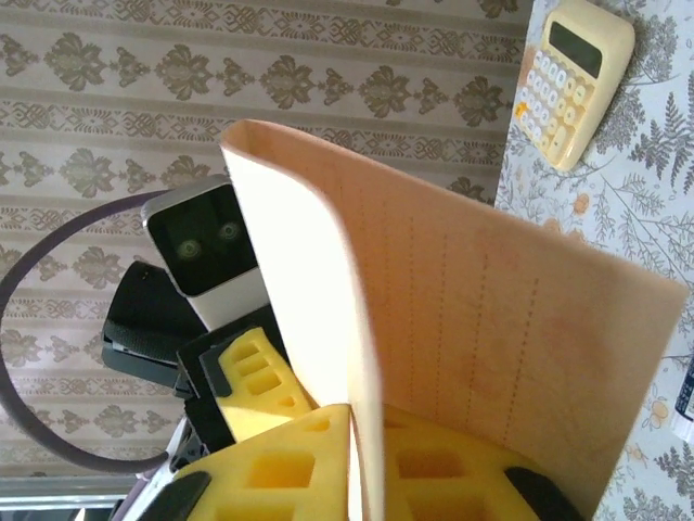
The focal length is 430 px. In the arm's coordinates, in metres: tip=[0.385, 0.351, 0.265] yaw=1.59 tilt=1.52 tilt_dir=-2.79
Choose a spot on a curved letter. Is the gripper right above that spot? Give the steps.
Curved letter: pixel (488, 347)
Going straight down, the gripper lands: right of the image
Gap right in the image ≈ 0.030 m, after correcting for the viewing angle (in raw pixels, the point is left of the landing spot)
Gap up in the image ≈ 0.001 m
Image right, in the arm's axes = (cos(yaw), sin(yaw)) = (cos(1.59), sin(1.59)) = (-0.019, 1.000)
Image up, in the arm's axes = (-sin(yaw), cos(yaw)) = (-1.000, -0.019)
Move = gap right × image right + gap up × image up = 0.030 × (-0.019, 1.000) + 0.001 × (-1.000, -0.019) = (-0.002, 0.030) m
Target = tip + move = (0.385, 0.351) + (-0.002, 0.030) = (0.383, 0.381) m
Distance to move = √((-0.002)² + 0.030²) = 0.030 m
Lined up (within 0.02 m)? 0.030 ≥ 0.02, so no
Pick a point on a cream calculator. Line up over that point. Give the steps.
Cream calculator: pixel (569, 80)
Going straight down, the gripper lands: right of the image
Gap right in the image ≈ -0.032 m
Gap up in the image ≈ 0.342 m
Image right, in the arm's axes = (cos(yaw), sin(yaw)) = (cos(1.59), sin(1.59)) = (-0.019, 1.000)
Image up, in the arm's axes = (-sin(yaw), cos(yaw)) = (-1.000, -0.019)
Move = gap right × image right + gap up × image up = -0.032 × (-0.019, 1.000) + 0.342 × (-1.000, -0.019) = (-0.341, -0.038) m
Target = tip + move = (0.385, 0.351) + (-0.341, -0.038) = (0.044, 0.313) m
Distance to move = √((-0.341)² + (-0.038)²) = 0.343 m
Lined up to begin with (within 0.02 m)? 0.343 ≥ 0.02, so no
